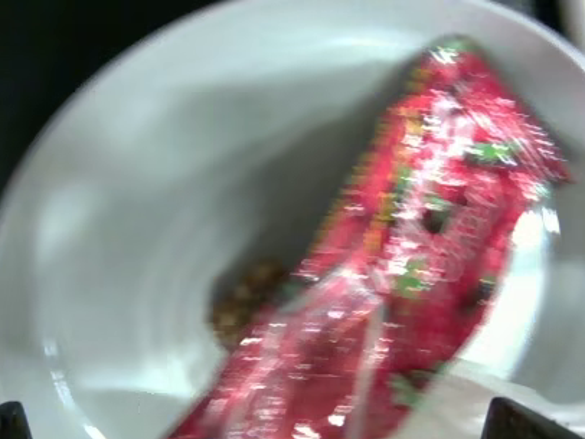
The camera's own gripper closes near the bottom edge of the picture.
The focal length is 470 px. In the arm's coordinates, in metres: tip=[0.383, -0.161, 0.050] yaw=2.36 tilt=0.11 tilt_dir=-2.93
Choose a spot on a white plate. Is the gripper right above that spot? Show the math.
White plate: pixel (180, 173)
Going straight down, the gripper lands at: (254, 405)
Error right in the image ≈ -0.018 m
Error up in the image ≈ 0.042 m
Image right, in the arm's axes = (cos(yaw), sin(yaw)) = (cos(2.36), sin(2.36)) = (-0.710, 0.704)
Image up, in the arm's axes = (-sin(yaw), cos(yaw)) = (-0.704, -0.710)
Move = error right × image right + error up × image up = -0.018 × (-0.710, 0.704) + 0.042 × (-0.704, -0.710) = (-0.017, -0.042) m
Target = tip + move = (0.383, -0.161) + (-0.017, -0.042) = (0.366, -0.203) m
Length of the move = √((-0.017)² + (-0.042)²) = 0.045 m
Lined up (within 0.02 m)? 0.045 ≥ 0.02, so no
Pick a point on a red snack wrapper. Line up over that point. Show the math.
Red snack wrapper: pixel (376, 315)
Going straight down, the gripper lands at: (254, 405)
Error right in the image ≈ 0.033 m
Error up in the image ≈ 0.010 m
Image right, in the arm's axes = (cos(yaw), sin(yaw)) = (cos(2.36), sin(2.36)) = (-0.710, 0.704)
Image up, in the arm's axes = (-sin(yaw), cos(yaw)) = (-0.704, -0.710)
Move = error right × image right + error up × image up = 0.033 × (-0.710, 0.704) + 0.010 × (-0.704, -0.710) = (-0.030, 0.016) m
Target = tip + move = (0.383, -0.161) + (-0.030, 0.016) = (0.353, -0.145) m
Length of the move = √((-0.030)² + 0.016²) = 0.034 m
Already lined up (within 0.02 m)? 0.034 ≥ 0.02, so no
